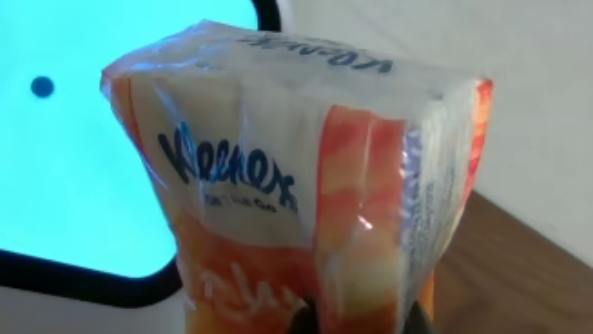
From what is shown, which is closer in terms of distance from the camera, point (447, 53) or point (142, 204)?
point (142, 204)

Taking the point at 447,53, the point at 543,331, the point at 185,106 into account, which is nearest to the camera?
the point at 185,106

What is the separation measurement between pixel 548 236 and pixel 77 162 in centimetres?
37.8

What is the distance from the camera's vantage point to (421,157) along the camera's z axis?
0.214ft

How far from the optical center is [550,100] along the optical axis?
10.43 inches

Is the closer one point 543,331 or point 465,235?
point 465,235

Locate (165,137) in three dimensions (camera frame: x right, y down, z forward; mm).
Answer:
(-18, -4, 85)

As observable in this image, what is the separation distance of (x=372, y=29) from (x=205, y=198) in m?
0.17

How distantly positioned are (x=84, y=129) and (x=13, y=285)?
0.03 metres

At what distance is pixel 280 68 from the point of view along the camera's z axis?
8.0 centimetres

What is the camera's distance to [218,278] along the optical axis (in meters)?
0.10

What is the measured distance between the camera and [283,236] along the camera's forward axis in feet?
0.27

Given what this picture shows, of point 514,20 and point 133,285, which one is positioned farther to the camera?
point 514,20

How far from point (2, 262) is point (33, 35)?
44 millimetres

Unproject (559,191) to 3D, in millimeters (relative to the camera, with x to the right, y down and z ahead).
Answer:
(163, 15, 351)

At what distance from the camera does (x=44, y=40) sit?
0.12 meters

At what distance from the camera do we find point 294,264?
0.274 ft

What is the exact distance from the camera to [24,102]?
0.12 metres

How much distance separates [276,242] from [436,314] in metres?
0.25

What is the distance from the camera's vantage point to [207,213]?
0.292ft

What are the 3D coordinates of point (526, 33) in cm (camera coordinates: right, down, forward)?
(9.2, -5.3, 22.5)

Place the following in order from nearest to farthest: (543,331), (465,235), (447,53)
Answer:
(447,53)
(465,235)
(543,331)

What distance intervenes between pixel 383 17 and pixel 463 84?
160 millimetres
